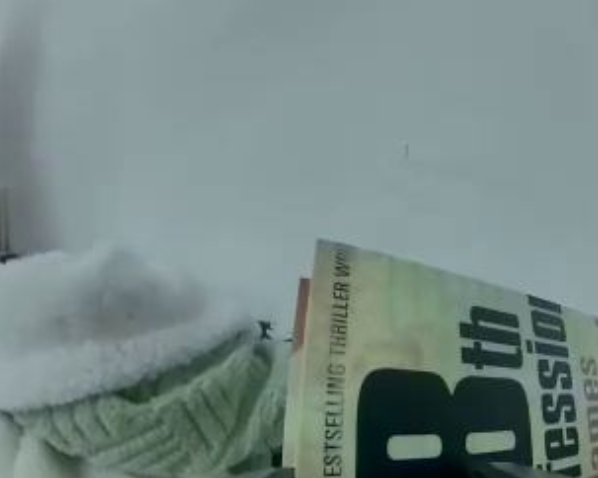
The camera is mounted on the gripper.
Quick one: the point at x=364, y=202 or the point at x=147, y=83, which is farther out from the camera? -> The point at x=147, y=83
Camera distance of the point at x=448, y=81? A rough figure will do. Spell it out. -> Forty-four centimetres
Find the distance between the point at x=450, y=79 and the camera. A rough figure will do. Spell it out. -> Forty-four centimetres
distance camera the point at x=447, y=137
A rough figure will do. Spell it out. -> Forty-three centimetres
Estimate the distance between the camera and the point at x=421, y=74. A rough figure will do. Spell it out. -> Forty-five centimetres
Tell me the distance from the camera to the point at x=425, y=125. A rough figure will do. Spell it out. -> Forty-four centimetres
